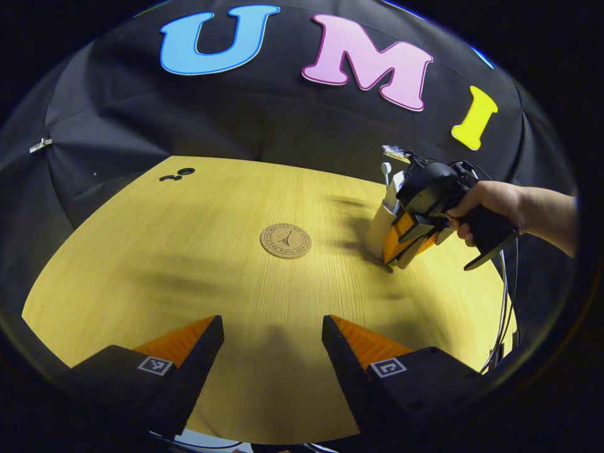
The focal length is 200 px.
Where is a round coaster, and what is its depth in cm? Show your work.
Position in the image: (285, 243)
Endpoints: (260, 240), (310, 240)
Size in pixels = 310 - 260 = 50 px
Physical size ≈ 8.8 cm
Depth = focal length · physical size / size in pixels = 200 · 8.8 / 50 = 35.2 cm
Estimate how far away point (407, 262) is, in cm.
28.1
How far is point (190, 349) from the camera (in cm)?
9.0
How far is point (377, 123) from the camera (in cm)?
43.2
